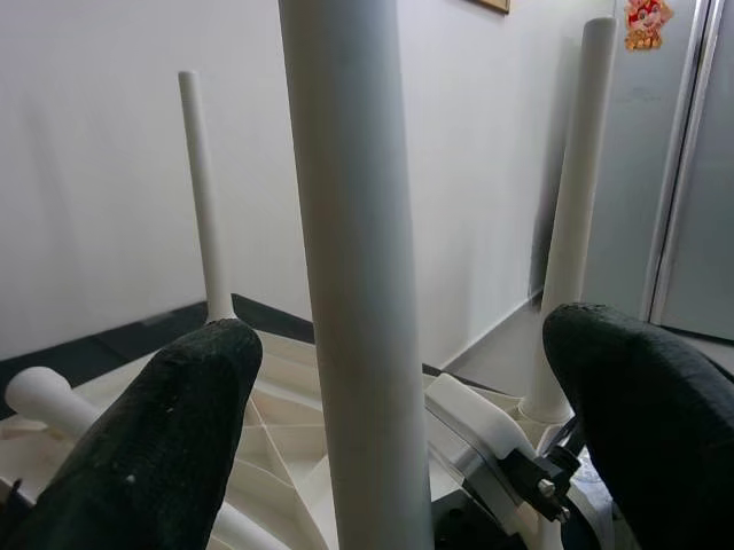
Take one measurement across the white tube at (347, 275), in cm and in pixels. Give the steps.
Real size ≈ 2.3 cm
Endpoints: (308, 278), (413, 270)
Size in pixels = sqrt((413 - 308)^2 + (278 - 270)^2) = 105 px
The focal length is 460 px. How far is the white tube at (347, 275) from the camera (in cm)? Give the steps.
Depth = focal length * real size / size in pixels = 460 * 2.3 / 105 = 10.1 cm
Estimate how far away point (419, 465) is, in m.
0.10
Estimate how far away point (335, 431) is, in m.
0.10
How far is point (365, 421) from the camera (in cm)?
9.7
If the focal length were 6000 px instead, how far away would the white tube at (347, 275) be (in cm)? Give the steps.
Depth = focal length * real size / size in pixels = 6000 * 2.3 / 105 = 131.4 cm
